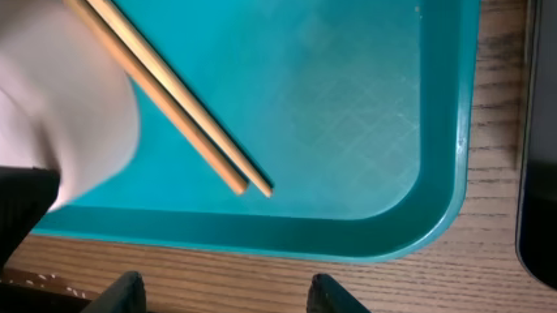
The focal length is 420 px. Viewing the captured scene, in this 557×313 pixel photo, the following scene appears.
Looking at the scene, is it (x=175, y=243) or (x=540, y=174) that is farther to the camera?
(x=175, y=243)

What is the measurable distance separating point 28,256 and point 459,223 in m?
0.305

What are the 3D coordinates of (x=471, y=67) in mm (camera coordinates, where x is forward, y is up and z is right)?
(148, 30, 63)

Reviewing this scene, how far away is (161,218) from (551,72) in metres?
0.196

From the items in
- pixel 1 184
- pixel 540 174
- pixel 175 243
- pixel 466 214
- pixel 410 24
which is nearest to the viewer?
pixel 1 184

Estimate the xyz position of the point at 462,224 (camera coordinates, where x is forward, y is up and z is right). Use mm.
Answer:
(206, -31, 83)

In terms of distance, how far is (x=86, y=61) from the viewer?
7.03 inches

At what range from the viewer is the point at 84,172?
7.43 inches

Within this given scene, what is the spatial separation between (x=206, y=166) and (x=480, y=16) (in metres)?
0.137

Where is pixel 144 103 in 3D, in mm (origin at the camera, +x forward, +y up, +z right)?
(207, 27, -68)

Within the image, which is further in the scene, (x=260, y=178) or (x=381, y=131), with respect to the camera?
(x=260, y=178)

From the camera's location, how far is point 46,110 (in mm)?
163

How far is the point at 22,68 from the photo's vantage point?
158mm

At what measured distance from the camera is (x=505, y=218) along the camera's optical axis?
199 mm

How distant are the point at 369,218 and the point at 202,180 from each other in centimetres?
8.7

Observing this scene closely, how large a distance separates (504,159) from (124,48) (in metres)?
0.168

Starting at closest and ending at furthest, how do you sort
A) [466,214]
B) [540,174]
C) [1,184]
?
[1,184], [540,174], [466,214]

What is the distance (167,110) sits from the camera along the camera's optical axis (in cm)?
19.8

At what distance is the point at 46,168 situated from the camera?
0.568 feet

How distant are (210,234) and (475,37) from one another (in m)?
0.157

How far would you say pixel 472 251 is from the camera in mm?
212

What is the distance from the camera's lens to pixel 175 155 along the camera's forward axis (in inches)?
8.71

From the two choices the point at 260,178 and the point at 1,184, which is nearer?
the point at 1,184
